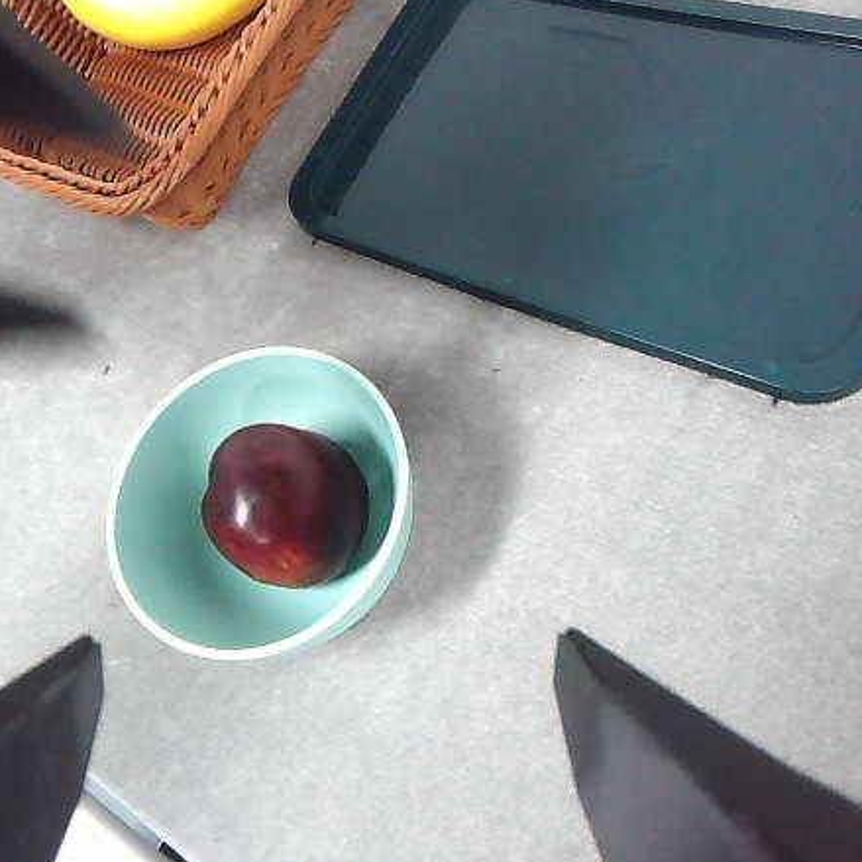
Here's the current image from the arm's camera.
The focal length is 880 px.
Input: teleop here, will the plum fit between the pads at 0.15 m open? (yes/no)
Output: yes
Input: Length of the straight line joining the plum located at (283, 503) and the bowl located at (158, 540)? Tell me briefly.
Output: Best guess: 0.067 m.
